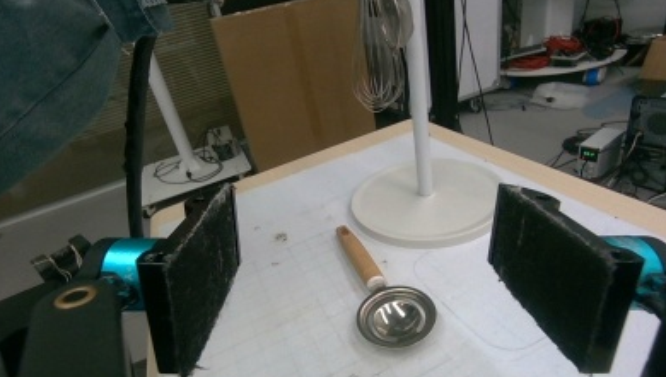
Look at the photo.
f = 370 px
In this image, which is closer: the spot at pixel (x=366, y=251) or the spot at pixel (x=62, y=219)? the spot at pixel (x=366, y=251)
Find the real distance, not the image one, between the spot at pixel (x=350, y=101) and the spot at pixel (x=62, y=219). ~2.06 meters
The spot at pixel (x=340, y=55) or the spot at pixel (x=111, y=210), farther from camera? the spot at pixel (x=111, y=210)
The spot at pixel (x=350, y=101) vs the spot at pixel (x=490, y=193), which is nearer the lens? the spot at pixel (x=490, y=193)
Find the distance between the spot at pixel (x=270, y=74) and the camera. ~1.92 meters
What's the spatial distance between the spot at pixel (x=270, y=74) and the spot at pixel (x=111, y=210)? ~1.41 meters
